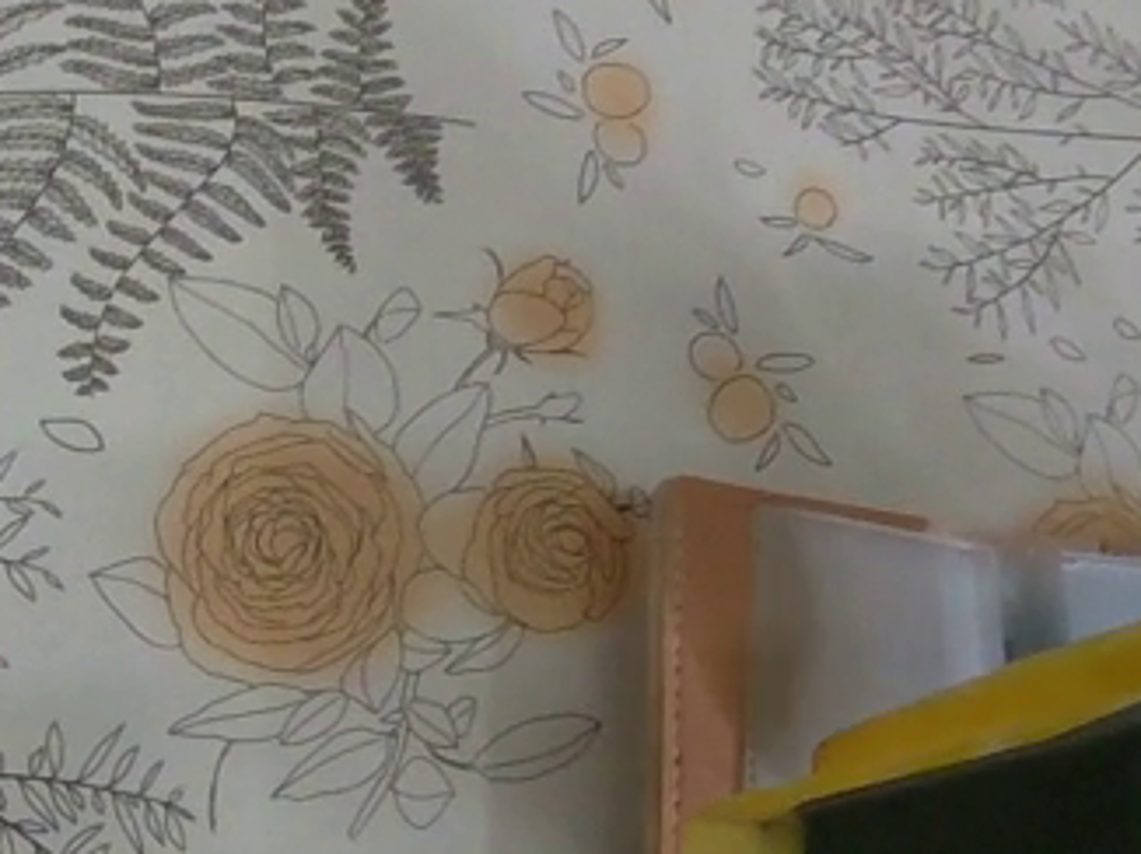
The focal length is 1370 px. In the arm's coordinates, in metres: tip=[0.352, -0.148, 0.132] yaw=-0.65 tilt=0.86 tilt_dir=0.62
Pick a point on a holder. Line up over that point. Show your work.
Holder: at (708, 705)
Spot straight below the gripper: (293, 795)
Gap right in the image ≈ 0.061 m
Gap up in the image ≈ 0.012 m
Image right, in the arm's axes = (cos(yaw), sin(yaw)) = (cos(-0.65), sin(-0.65)) = (0.796, -0.605)
Image up, in the arm's axes = (-sin(yaw), cos(yaw)) = (0.605, 0.796)
Move = gap right × image right + gap up × image up = 0.061 × (0.796, -0.605) + 0.012 × (0.605, 0.796) = (0.056, -0.027) m
Goal = tip + move = (0.352, -0.148) + (0.056, -0.027) = (0.408, -0.175) m
Length of the move = √(0.056² + (-0.027)²) = 0.062 m
Lined up before the move (within 0.02 m)? 0.062 ≥ 0.02, so no
